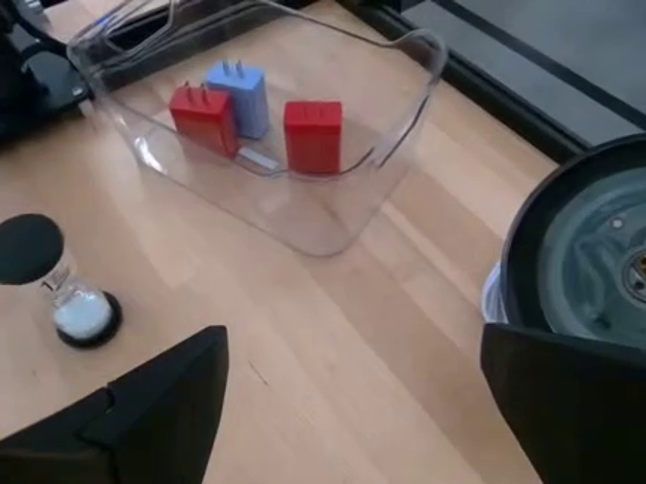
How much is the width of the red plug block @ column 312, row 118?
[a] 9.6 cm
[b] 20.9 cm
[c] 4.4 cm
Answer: c
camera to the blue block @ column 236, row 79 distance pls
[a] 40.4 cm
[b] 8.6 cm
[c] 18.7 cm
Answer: a
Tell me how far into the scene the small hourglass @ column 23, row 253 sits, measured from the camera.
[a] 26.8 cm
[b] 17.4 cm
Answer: a
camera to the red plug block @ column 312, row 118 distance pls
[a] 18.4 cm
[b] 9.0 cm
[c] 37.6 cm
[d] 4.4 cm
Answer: c
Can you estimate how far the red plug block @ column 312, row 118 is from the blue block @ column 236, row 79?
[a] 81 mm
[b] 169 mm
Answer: a
